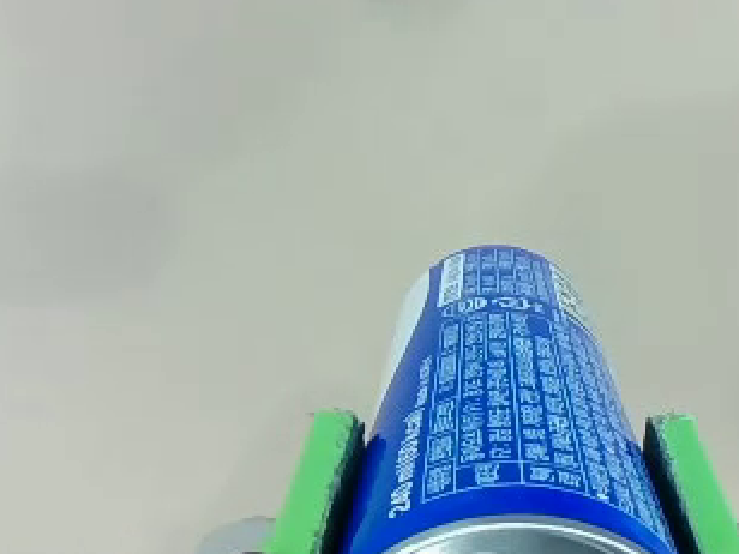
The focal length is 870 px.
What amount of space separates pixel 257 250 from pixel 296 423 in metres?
0.079

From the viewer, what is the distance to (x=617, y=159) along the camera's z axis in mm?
344

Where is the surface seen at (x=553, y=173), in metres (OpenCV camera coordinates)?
(0.074, -0.042, 0.345)

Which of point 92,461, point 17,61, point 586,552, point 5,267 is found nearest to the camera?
point 586,552

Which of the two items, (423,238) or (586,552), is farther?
(423,238)

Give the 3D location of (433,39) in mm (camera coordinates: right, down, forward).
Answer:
(23, -93, 329)

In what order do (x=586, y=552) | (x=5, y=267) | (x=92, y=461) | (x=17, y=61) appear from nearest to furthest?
1. (x=586, y=552)
2. (x=17, y=61)
3. (x=5, y=267)
4. (x=92, y=461)

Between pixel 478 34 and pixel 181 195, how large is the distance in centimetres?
13.5

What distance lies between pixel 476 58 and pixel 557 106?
0.126ft

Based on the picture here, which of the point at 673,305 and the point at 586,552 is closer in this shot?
the point at 586,552

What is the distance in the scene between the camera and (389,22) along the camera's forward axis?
1.075 ft

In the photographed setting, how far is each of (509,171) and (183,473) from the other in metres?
0.198

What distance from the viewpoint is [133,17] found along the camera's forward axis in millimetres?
326

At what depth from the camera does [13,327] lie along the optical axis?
0.363 meters

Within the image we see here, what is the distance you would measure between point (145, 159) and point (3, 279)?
3.35 inches

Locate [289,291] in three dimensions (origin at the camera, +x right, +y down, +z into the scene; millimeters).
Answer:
(-34, 6, 359)

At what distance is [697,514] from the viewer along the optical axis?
4.31 inches

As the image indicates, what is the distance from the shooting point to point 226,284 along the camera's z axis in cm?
35.8

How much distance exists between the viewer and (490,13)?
32.7 cm

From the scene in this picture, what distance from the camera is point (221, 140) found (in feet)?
1.118

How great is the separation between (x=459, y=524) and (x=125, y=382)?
299 millimetres

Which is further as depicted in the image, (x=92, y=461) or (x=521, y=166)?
(x=92, y=461)

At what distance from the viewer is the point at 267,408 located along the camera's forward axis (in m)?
0.374
